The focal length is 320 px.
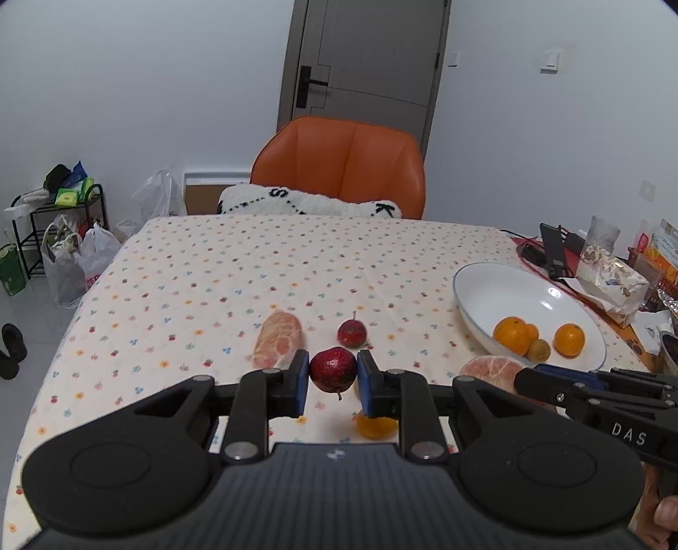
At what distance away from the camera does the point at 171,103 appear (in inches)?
51.32

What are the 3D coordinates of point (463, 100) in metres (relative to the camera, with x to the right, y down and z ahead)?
(0.652, -0.913, 1.393)

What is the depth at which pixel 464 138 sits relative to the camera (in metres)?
1.429

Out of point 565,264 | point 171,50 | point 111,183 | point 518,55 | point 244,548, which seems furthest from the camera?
point 111,183

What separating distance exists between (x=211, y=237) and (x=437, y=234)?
0.386m

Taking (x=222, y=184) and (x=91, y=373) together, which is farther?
(x=222, y=184)

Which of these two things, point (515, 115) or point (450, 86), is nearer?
point (515, 115)

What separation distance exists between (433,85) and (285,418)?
1930 millimetres

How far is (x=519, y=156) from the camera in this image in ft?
3.590

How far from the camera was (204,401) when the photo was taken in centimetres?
8.3

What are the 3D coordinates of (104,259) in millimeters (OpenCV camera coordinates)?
(-1046, -78, 1140)

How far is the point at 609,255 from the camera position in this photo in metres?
0.408

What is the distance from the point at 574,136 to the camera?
2.668 feet

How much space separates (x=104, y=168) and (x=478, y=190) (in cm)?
197.2

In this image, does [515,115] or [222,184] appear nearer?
[515,115]

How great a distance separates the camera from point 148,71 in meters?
1.167

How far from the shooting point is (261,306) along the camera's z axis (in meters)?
0.313

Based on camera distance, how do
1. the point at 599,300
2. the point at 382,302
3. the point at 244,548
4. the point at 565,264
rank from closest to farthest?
the point at 244,548 < the point at 382,302 < the point at 599,300 < the point at 565,264

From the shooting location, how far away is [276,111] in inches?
58.60

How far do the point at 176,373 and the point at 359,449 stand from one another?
21.1 cm

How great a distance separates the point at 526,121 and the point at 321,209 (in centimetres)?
96.4

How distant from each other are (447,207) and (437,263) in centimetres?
129.8

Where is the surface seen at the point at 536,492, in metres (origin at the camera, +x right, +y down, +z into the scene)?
(0.037, 0.040, 0.040)
